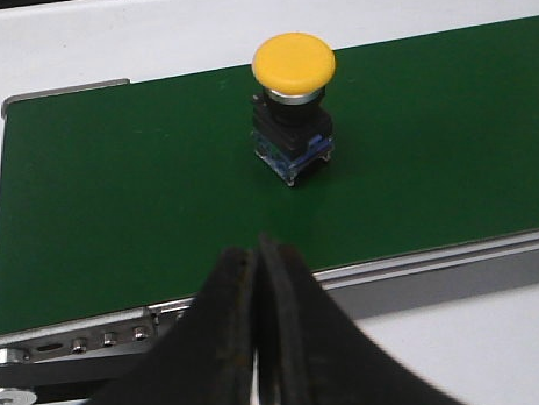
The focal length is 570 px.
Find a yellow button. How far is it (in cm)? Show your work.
Location: (293, 63)
Edges: (252, 64), (335, 64)
Apparent span = 335 - 252 = 83 px
Physical span ≈ 3.6 cm
Distance from the camera = focal length × physical span / apparent span = 570 × 3.6 / 83 = 24.7 cm
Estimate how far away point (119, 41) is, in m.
0.487
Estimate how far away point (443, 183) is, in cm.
30.5
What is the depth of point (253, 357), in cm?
9.0
